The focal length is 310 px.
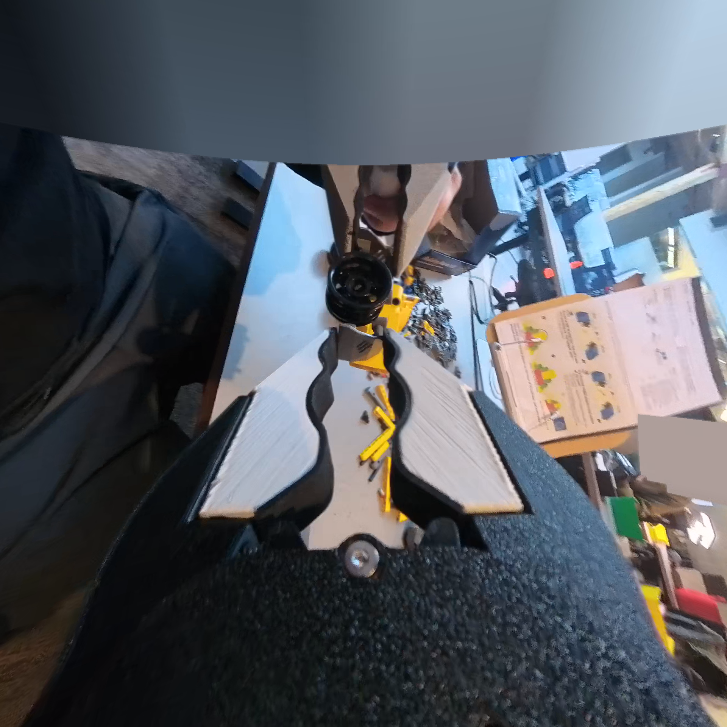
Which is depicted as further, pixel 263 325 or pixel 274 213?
pixel 274 213

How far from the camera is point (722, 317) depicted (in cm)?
494.5

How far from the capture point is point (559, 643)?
0.04 m

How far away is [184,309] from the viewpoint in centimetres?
37.7

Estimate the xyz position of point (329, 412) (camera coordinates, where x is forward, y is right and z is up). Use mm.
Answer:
(379, -42, -61)

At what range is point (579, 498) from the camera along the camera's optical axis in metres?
0.07

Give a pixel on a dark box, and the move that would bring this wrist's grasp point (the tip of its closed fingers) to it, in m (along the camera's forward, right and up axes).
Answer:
(452, 251), offset (0.477, 0.185, 0.216)

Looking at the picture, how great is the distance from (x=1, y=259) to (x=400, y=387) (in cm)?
23.1

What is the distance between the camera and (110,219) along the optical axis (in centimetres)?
32.6

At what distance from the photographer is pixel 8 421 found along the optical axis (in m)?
0.23

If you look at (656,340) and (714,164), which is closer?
(656,340)

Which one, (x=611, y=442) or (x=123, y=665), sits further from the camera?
(x=611, y=442)

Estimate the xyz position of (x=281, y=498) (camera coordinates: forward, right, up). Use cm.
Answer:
(6.5, -1.8, -2.9)

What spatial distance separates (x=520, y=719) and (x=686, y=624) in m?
3.30

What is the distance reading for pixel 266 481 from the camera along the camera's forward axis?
0.225 ft

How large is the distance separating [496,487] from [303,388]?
0.197ft

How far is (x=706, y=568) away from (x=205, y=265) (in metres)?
6.47

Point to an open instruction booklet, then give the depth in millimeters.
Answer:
[590, 362], 657 millimeters

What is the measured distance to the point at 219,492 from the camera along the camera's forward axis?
0.07 metres
